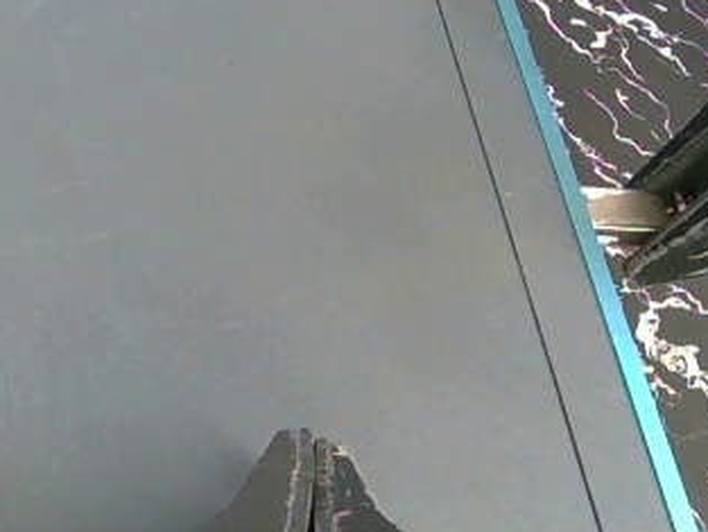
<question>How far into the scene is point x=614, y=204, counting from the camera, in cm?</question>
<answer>24.4 centimetres</answer>
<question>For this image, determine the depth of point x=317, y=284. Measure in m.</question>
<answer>0.194 metres</answer>
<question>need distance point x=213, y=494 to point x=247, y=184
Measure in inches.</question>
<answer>2.8 inches</answer>
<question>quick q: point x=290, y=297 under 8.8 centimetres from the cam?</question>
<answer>nope</answer>
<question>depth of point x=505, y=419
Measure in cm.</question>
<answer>18.4 centimetres</answer>
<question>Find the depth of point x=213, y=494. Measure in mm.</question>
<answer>169 millimetres</answer>
